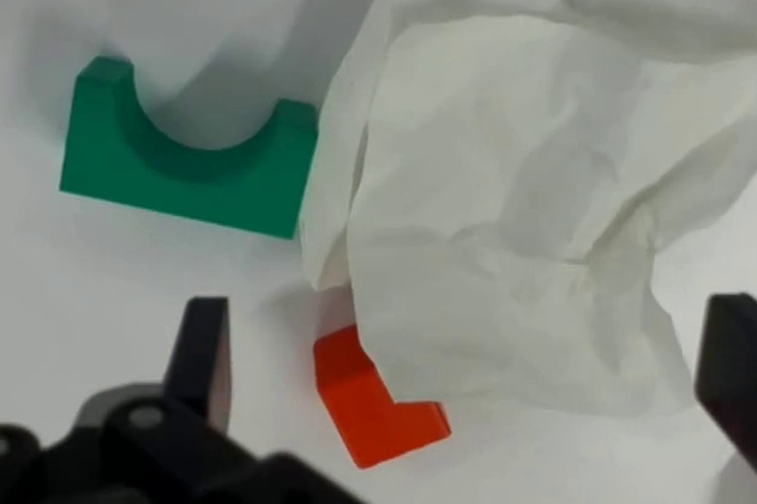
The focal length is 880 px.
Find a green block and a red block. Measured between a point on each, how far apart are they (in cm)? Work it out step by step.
Green block: at (232, 186), depth ~ 22.1 cm
Red block: at (386, 430), depth ~ 24.6 cm
Offset in the image plane ~ 7.9 cm
Depth offset = 24.6 - 22.1 = 2.5 cm
Distance = sqrt(offset in the image plane**2 + depth offset**2) = sqrt(7.9**2 + 2.5**2) = 8.3 cm
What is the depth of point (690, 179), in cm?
23.8
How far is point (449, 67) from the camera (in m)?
0.239
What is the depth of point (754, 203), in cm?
25.7
